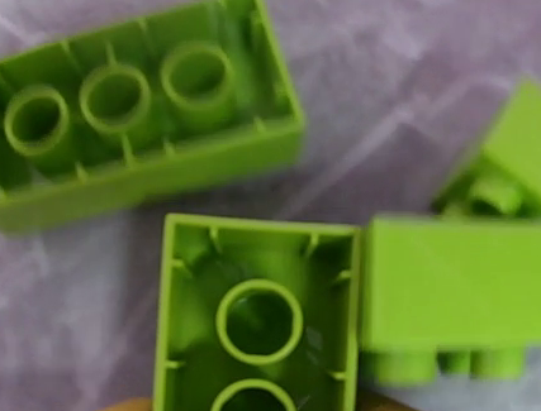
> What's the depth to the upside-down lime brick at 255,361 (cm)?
Estimated at 7.9 cm.
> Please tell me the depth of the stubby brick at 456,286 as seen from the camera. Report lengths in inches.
Around 2.9 in.
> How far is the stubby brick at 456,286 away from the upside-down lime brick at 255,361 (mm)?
32 mm or so.
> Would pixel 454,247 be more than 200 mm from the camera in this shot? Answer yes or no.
No
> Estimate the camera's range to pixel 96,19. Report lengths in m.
0.121 m, roughly.
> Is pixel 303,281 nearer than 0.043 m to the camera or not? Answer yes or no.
No
